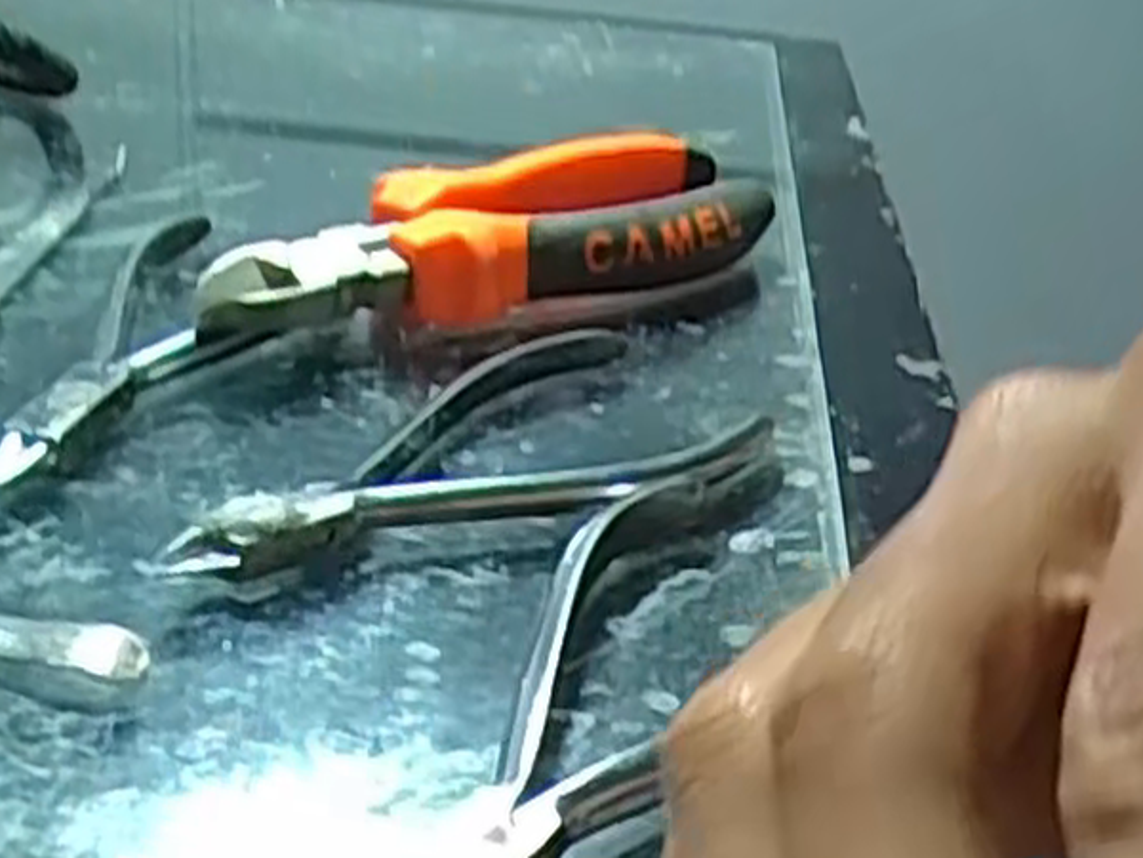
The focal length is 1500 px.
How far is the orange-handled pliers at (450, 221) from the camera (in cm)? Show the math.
Edges: (194, 294), (771, 191)
Real span parallel to the image plane ≈ 13.5 cm
Span in the image = √((771 - 194)² + (294 - 191)²) = 586 px
Distance = focal length · real span / span in the image = 1500 · 13.5 / 586 = 34.6 cm
